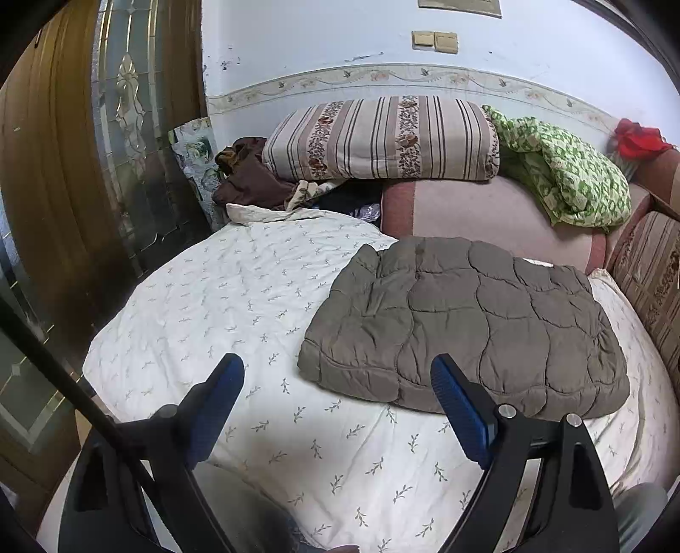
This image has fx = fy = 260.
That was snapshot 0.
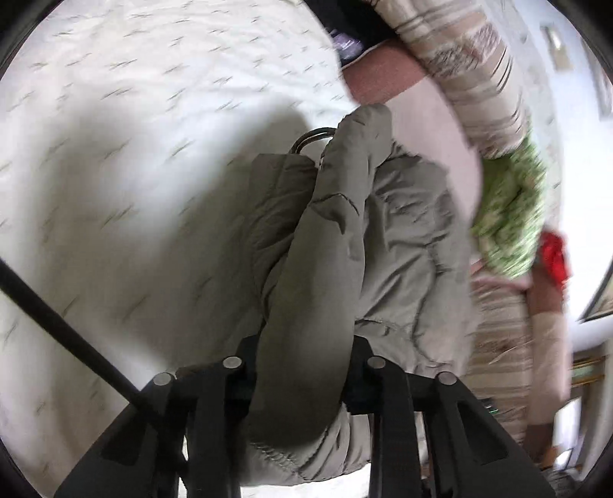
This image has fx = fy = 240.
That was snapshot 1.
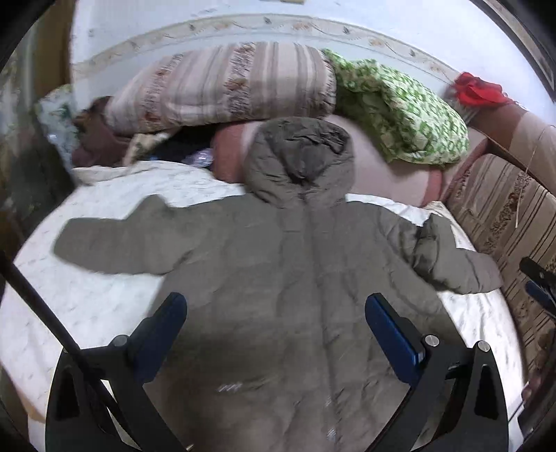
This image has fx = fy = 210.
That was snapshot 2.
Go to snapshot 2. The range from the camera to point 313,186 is 514 mm.
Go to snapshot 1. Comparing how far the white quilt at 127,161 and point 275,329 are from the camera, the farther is the white quilt at 127,161.
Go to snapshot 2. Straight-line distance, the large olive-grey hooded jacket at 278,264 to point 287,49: 654 mm.
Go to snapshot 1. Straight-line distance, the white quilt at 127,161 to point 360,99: 447 mm.
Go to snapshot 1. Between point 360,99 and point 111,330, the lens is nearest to point 111,330.
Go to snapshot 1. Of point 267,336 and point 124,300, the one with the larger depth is point 124,300.
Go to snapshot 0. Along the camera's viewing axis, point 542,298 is 313 mm out.
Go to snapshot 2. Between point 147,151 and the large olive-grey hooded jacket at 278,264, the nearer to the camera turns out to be the large olive-grey hooded jacket at 278,264.
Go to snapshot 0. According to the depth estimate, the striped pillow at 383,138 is 665 mm from the camera.
